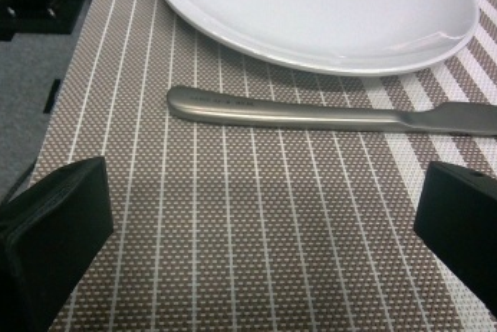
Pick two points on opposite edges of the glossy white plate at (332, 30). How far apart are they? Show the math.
Physical size: about 14.7 cm
Edges: (201, 31), (473, 31)
Apparent size = 473 - 201 = 272 px
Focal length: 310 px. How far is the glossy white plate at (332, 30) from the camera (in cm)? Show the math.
Distance = focal length * physical size / apparent size = 310 * 14.7 / 272 = 16.8 cm
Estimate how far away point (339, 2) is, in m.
0.21
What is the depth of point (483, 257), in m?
0.07
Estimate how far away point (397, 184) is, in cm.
13.3
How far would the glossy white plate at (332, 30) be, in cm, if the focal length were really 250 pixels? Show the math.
Distance = focal length * physical size / apparent size = 250 * 14.7 / 272 = 13.5 cm
